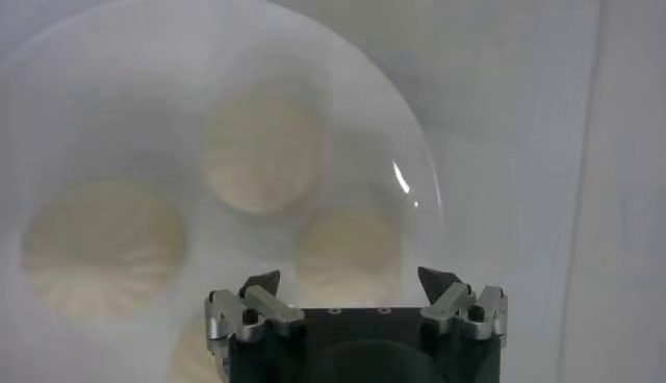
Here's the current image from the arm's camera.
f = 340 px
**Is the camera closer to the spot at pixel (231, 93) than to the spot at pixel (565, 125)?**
yes

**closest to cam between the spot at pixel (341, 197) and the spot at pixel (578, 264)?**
the spot at pixel (341, 197)

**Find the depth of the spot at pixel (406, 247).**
27.4 centimeters

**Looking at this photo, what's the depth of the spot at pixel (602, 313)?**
37.4 centimeters

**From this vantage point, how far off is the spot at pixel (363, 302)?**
27.1 centimeters

